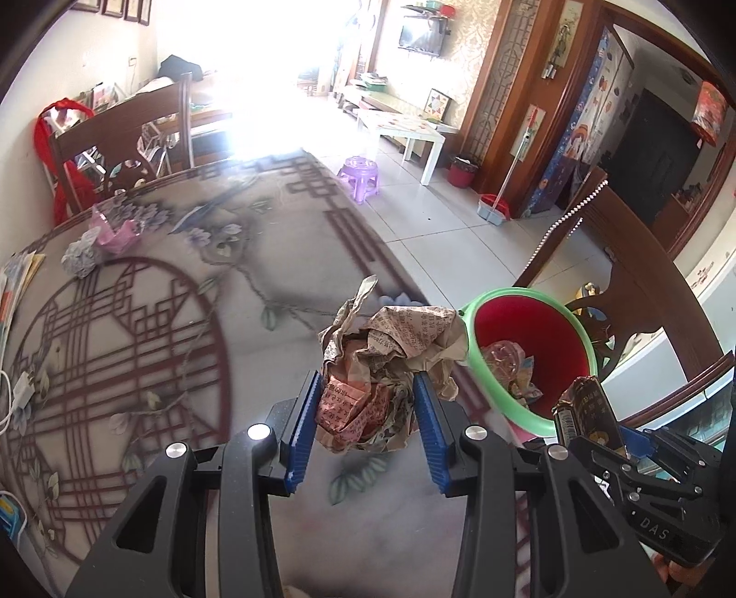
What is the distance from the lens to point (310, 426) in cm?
9.0

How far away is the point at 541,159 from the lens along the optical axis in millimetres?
1590

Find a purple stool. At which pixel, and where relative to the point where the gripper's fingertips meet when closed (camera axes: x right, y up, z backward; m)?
(359,177), offset (-0.058, 0.878, -1.527)

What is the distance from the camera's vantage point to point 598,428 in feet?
0.46

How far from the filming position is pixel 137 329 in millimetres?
248

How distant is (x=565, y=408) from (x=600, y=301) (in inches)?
13.95

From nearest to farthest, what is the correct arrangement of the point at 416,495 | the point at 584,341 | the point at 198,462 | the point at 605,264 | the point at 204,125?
the point at 198,462 < the point at 416,495 < the point at 584,341 < the point at 204,125 < the point at 605,264

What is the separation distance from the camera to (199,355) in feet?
0.82

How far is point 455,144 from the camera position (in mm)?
2150

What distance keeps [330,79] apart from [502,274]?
425.6 cm

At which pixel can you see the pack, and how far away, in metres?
(586, 409), 0.145 metres

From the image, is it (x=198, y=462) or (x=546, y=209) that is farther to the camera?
(x=546, y=209)

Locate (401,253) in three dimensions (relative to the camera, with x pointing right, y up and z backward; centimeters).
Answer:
(18.3, 31.1, -151.7)

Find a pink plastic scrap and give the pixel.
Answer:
[115,240]

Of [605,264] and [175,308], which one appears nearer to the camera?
[175,308]

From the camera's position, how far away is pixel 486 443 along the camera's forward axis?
71 millimetres

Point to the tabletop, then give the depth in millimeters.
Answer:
[285,257], 346 millimeters

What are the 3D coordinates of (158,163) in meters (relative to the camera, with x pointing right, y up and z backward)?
(-1.134, 0.792, -1.062)

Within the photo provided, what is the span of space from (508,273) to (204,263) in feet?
5.50

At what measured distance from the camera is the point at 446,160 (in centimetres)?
225.2

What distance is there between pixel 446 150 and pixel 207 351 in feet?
8.48
